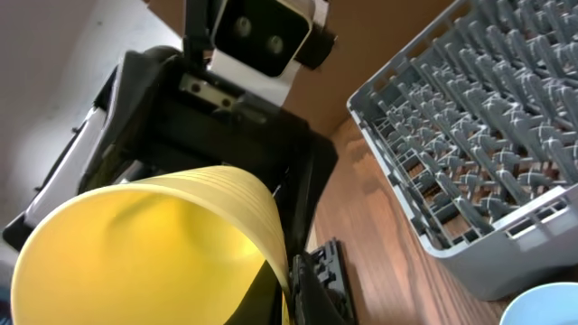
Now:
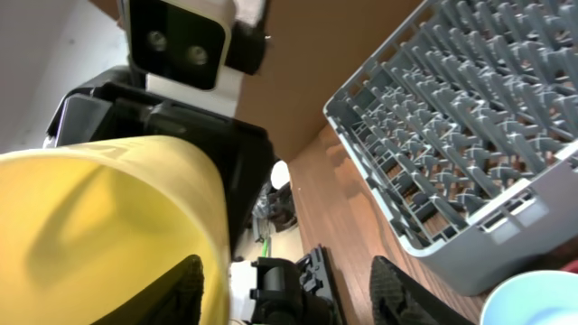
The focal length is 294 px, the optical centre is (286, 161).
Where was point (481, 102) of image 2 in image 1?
[515, 105]
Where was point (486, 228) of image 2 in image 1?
[511, 235]
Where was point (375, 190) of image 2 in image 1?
[396, 187]
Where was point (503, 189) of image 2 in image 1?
[532, 196]
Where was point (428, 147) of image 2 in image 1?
[454, 148]
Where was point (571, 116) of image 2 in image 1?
out of view
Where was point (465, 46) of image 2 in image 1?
[502, 45]
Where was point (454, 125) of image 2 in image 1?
[483, 127]
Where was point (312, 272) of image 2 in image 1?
[325, 264]
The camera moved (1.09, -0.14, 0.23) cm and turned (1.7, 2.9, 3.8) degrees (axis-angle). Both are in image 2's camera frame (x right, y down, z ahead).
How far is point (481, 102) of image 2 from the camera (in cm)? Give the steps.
Same point in image 1: (515, 105)
Lens distortion: small
With the camera's turn undone = (515, 105) rotated by (-1.7, -2.9, -3.8) degrees = (487, 102)
Disparity in x = 487 - 481 = 6 px, too small to triangulate
Depth by eye ~ 45.9 cm
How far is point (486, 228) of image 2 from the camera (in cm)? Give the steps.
Same point in image 1: (511, 235)
Lens distortion: small
With the camera's turn undone = (511, 235) rotated by (-1.7, -2.9, -3.8) degrees = (494, 227)
Disparity in x = 494 - 486 = 8 px, too small to triangulate
Depth by eye ~ 28.9 cm
